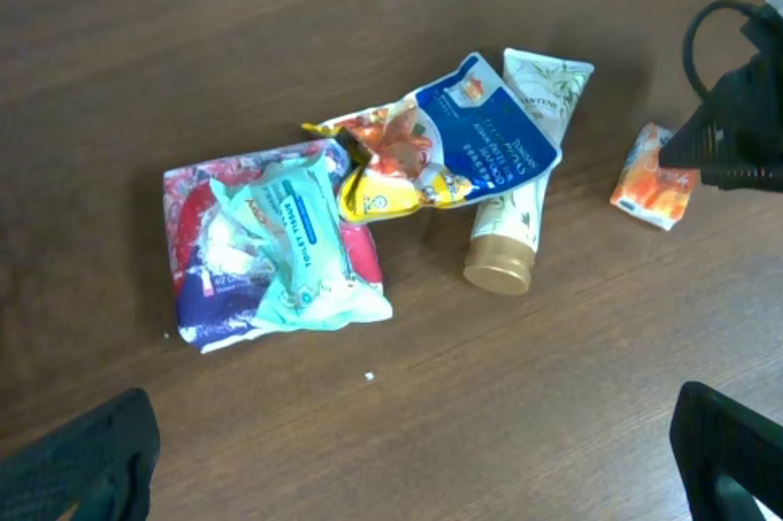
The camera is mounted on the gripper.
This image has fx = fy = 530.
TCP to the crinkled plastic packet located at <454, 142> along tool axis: 32 centimetres
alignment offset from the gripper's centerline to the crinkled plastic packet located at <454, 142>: right: 3 centimetres, down: 4 centimetres
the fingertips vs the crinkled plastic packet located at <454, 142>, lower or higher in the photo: lower
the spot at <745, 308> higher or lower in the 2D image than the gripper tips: higher
